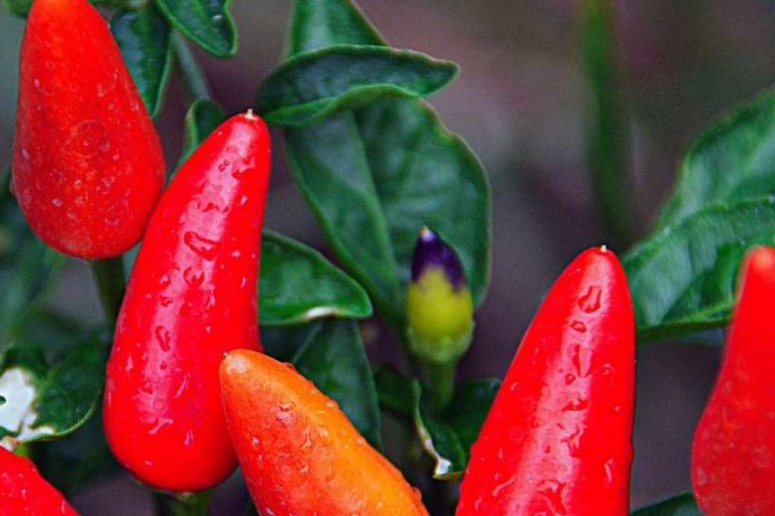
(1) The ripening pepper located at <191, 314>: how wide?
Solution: 1.4 centimetres
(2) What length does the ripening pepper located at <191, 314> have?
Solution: 3.8 centimetres
